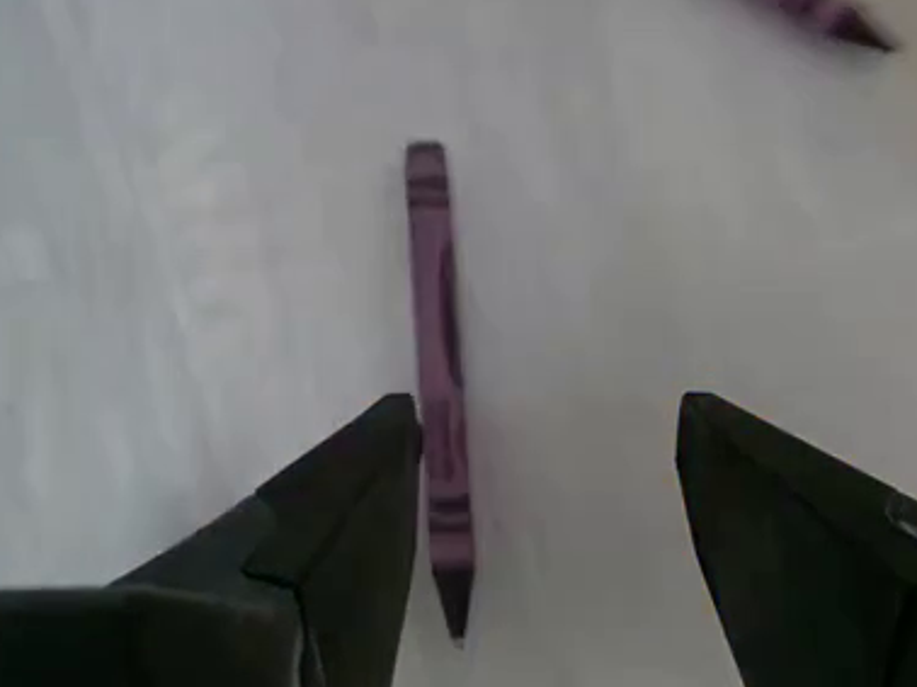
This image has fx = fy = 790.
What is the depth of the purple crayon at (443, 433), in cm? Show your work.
Physical size ≈ 9.1 cm
Endpoints: (425, 141), (457, 640)
Size in the image = √((457 − 425)² + (640 − 141)²) = 500 px
Depth = focal length × physical size ÷ size in the image = 790 × 9.1 ÷ 500 = 14.4 cm
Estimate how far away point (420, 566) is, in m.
0.135
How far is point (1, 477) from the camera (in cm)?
13.9
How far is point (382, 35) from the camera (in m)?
0.163
